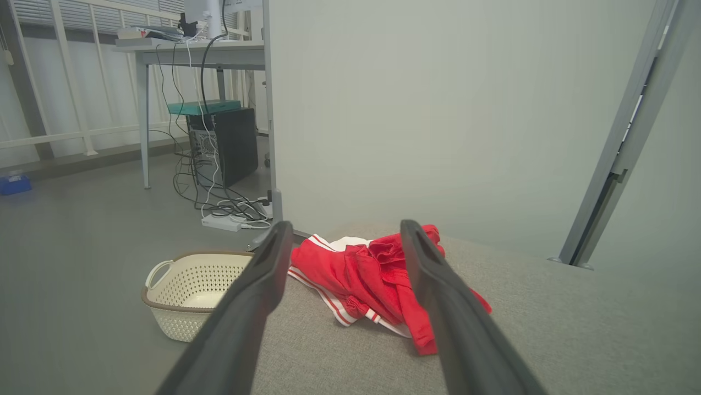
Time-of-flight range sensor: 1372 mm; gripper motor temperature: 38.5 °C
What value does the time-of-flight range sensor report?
The time-of-flight range sensor reports 1372 mm.
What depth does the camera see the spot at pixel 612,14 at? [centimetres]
That's 53.7 centimetres.
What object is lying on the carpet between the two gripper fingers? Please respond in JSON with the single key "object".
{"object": "crumpled garment"}
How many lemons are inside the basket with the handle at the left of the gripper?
There are no lemons visible in the basket, which appears to be empty.
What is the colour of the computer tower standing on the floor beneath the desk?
The computer tower is black.
